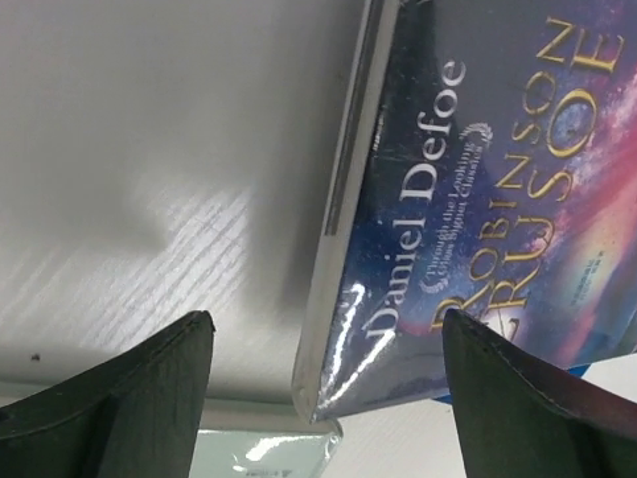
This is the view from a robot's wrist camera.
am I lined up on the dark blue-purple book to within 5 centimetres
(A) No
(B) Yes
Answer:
A
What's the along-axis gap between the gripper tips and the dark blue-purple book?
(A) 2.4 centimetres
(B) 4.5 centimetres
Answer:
B
